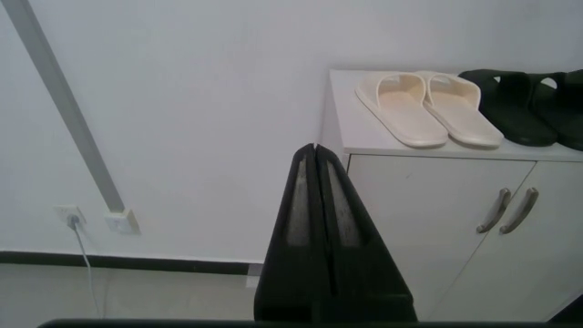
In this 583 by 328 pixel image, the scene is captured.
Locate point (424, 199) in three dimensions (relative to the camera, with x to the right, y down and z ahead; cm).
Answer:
(16.0, 4.0, 35.4)

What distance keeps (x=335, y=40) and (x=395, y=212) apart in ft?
0.955

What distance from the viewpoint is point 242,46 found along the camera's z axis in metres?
0.483

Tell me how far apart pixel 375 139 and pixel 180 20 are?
14.23 inches

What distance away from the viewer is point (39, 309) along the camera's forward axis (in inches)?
30.86

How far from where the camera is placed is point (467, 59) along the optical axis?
0.497 m

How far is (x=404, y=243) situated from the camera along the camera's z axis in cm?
40.9

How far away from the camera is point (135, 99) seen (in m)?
0.539

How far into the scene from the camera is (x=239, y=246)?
2.630 ft

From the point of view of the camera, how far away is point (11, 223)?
2.506ft

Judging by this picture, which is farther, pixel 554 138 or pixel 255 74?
pixel 255 74

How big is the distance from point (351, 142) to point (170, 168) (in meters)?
0.458

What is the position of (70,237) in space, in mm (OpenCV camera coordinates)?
(-597, 191, 791)

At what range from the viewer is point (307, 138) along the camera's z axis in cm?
58.3

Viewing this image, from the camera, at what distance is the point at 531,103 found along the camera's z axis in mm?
379

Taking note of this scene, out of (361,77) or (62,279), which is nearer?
(361,77)

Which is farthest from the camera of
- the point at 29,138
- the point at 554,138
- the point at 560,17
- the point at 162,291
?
the point at 162,291

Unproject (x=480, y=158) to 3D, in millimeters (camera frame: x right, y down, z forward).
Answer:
(205, -10, 316)

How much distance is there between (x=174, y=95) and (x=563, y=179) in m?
0.580

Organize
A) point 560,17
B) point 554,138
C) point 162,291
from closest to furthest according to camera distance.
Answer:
point 554,138
point 560,17
point 162,291

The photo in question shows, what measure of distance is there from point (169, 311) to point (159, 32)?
69.6 cm

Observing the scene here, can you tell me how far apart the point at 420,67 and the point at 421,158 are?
263 millimetres

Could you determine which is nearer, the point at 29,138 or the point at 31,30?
the point at 31,30
